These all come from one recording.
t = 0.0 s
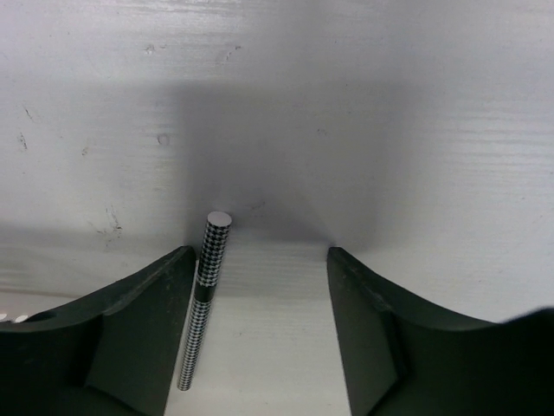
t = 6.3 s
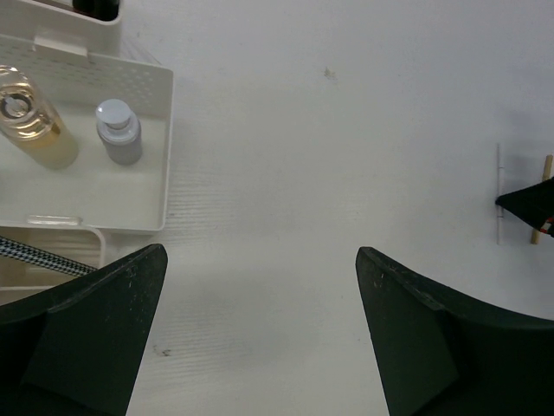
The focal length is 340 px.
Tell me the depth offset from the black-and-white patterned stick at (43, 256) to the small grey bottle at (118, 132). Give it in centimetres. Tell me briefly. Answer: 3.8 centimeters, approximately.
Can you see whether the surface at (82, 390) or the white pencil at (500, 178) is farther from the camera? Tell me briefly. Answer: The white pencil at (500, 178) is the farther one.
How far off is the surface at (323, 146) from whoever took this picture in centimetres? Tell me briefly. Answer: That's 39.4 centimeters.
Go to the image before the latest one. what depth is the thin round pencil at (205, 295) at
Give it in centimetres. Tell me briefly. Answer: The depth is 15.9 centimeters.
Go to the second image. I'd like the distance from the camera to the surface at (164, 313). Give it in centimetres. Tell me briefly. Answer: Estimated at 31.8 centimeters.
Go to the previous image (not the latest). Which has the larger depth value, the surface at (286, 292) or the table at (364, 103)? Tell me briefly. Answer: It would be the surface at (286, 292).
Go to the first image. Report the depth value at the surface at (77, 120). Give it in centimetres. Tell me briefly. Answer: It's 11.3 centimeters away.
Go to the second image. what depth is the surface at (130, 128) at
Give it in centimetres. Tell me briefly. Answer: It's 23.5 centimeters away.
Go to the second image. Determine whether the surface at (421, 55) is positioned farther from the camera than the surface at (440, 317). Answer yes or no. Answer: yes
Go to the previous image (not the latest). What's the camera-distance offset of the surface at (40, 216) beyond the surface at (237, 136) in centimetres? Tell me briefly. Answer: About 2.0 centimeters further away.
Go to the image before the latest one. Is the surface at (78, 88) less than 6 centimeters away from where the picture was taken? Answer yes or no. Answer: no
